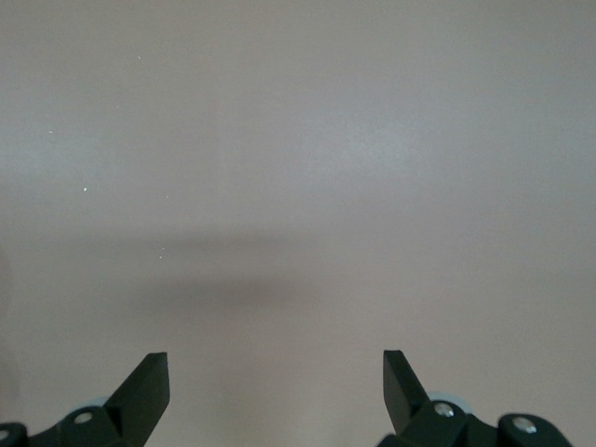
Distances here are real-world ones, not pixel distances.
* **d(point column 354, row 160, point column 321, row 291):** 0.213 m
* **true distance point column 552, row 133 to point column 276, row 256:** 0.460 m
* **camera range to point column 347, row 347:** 0.593 m
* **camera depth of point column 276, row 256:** 0.580 m
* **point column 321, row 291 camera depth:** 0.584 m
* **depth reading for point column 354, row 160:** 0.560 m
